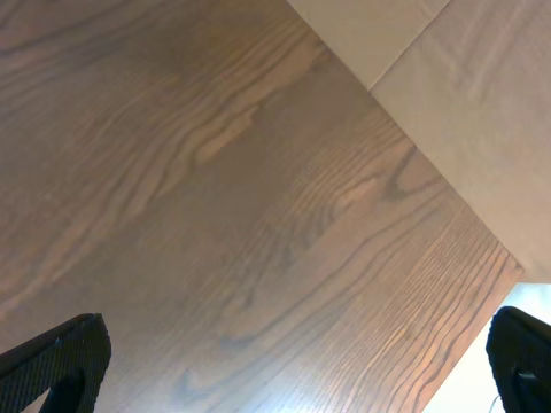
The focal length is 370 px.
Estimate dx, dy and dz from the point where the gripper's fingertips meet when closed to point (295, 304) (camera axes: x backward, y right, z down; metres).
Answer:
(-0.395, 0.023, 0.094)

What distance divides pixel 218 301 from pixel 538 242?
450 millimetres

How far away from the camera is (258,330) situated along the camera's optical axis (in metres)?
0.475

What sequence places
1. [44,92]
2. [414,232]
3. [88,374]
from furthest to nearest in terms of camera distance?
[414,232] → [44,92] → [88,374]

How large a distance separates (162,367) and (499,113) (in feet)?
1.628

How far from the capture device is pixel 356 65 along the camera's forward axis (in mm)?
557

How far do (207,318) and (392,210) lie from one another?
29.9cm

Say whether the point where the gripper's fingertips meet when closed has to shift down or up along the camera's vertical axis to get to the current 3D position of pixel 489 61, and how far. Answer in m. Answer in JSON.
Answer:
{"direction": "up", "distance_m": 0.191}

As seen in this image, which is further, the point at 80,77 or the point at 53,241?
the point at 80,77

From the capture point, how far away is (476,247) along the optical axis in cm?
56.2

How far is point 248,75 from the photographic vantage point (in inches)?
21.18

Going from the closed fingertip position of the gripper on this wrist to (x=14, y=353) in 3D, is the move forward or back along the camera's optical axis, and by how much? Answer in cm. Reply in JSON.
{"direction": "back", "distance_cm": 2.4}

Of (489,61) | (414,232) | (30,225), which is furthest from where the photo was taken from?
(414,232)

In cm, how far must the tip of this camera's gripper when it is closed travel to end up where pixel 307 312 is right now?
41.2

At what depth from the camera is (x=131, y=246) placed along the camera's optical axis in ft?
1.520

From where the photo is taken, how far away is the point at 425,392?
0.502m

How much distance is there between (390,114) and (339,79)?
3.77 inches

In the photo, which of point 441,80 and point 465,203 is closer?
point 441,80

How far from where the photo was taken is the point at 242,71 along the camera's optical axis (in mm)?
537

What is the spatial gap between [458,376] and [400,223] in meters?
0.234

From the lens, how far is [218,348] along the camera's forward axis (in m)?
0.461

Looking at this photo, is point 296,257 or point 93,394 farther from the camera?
point 296,257

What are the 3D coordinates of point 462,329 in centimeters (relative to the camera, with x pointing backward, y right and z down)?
(-53.1, 27.3, 18.0)

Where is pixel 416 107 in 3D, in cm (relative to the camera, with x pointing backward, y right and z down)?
(-51.9, 20.0, -14.1)

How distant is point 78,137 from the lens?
18.70 inches

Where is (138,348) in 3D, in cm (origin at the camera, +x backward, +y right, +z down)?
(-44.4, -16.1, 16.7)

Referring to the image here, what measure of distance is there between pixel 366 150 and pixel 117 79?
1.181ft
